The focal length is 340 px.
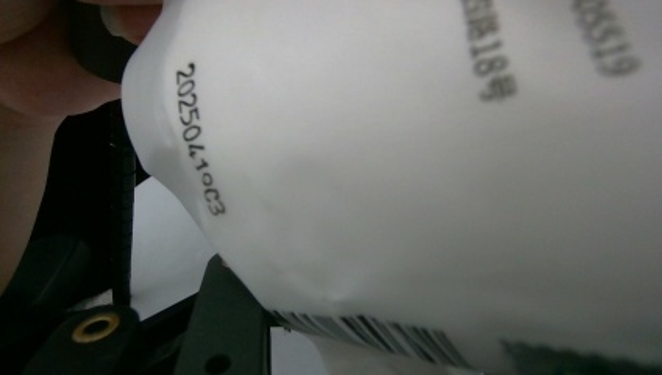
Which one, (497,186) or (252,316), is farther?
(252,316)

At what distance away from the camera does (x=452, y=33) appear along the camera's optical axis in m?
0.049

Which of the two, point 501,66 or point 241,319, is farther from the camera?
point 241,319

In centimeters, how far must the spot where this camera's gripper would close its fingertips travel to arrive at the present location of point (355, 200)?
5.7

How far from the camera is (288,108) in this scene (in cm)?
5.8

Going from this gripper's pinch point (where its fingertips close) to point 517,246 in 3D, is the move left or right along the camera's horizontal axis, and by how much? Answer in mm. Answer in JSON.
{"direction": "right", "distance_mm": 18}

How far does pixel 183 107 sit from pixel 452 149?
2.04 inches

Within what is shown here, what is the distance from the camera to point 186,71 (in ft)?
0.221

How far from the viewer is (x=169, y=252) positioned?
0.258 m

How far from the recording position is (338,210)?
0.058 m

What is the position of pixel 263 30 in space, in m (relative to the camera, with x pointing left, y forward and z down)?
(0.012, 0.060, -0.028)

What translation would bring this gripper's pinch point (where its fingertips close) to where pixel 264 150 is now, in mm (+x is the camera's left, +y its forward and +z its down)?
(21, -51, -13)

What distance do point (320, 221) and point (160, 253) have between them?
0.800ft

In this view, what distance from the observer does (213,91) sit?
0.065 metres

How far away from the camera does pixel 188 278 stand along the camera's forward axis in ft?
0.749

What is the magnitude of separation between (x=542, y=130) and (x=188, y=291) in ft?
0.735

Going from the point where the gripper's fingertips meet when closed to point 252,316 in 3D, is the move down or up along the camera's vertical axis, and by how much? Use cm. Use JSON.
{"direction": "down", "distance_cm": 2.1}

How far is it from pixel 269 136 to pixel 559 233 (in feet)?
0.154

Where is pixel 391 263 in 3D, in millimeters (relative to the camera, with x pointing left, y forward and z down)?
(-10, 58, 13)

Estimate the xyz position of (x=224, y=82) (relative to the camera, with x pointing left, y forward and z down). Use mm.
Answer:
(20, 64, -20)

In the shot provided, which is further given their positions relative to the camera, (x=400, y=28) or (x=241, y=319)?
(x=241, y=319)

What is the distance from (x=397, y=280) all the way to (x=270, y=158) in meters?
0.031

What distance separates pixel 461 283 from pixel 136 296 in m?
0.250

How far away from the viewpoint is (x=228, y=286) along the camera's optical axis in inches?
3.16

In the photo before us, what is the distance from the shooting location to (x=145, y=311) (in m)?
0.222
